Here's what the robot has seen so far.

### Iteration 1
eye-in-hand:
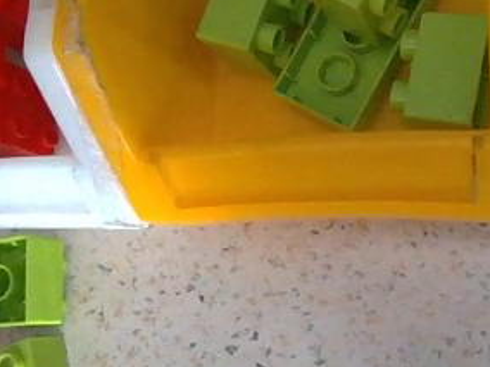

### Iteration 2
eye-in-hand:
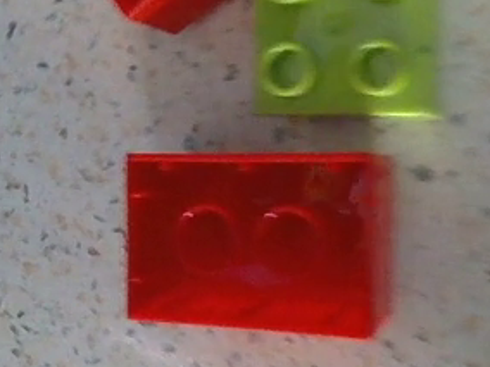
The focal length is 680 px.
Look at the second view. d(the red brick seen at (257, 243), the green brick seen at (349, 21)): 4 centimeters.
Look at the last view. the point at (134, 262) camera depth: 13 centimeters.
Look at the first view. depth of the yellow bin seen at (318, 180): 19 centimeters.
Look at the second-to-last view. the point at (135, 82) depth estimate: 20 centimeters.
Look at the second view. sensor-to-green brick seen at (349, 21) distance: 11 centimeters.
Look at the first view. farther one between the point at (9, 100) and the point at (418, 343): The point at (9, 100).
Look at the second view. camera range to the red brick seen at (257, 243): 12 centimeters.
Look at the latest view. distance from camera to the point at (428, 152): 13 centimeters.
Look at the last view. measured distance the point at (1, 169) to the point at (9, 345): 4 centimeters.
